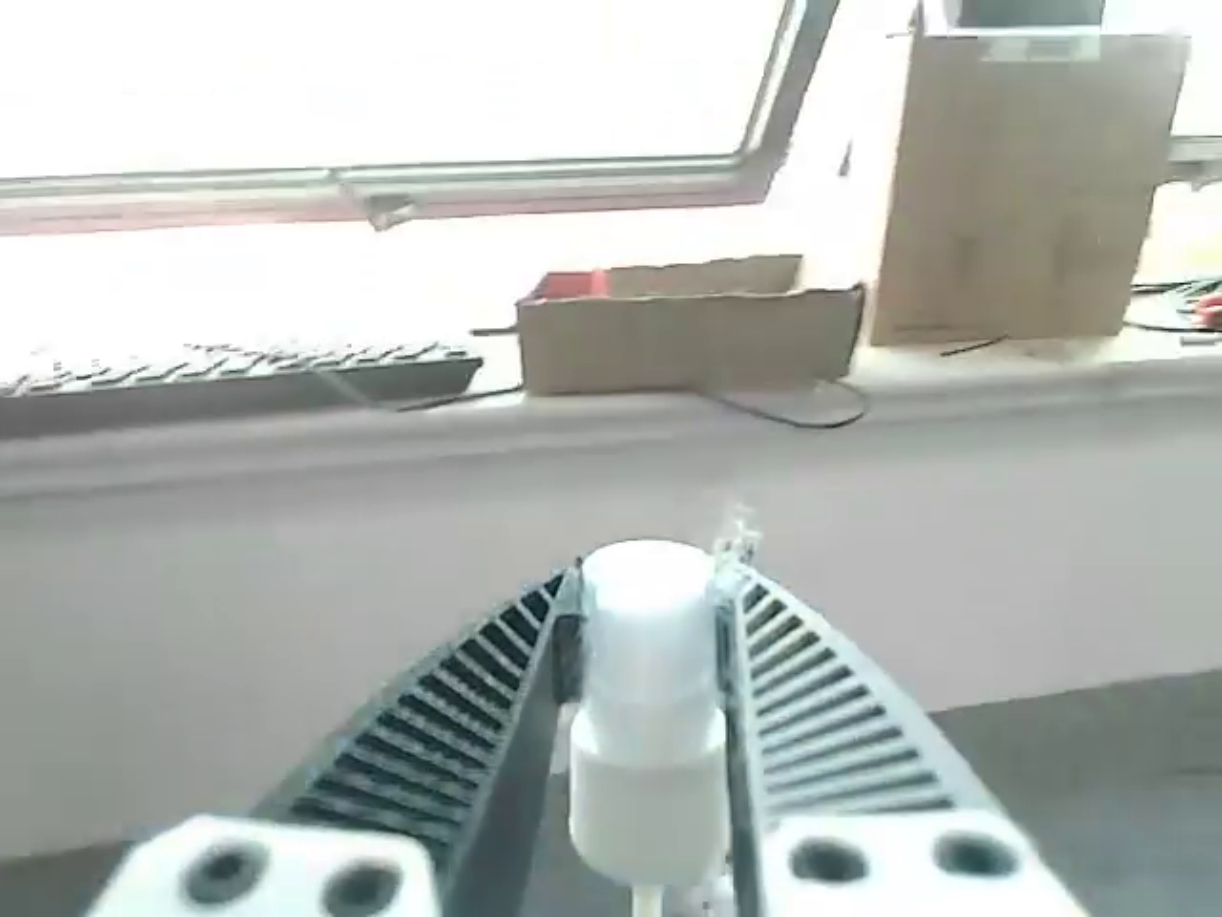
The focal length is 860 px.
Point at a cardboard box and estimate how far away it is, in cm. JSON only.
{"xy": [718, 325], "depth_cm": 48.7}
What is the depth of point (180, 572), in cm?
48.8
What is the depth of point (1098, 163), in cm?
54.4
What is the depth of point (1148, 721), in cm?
59.1
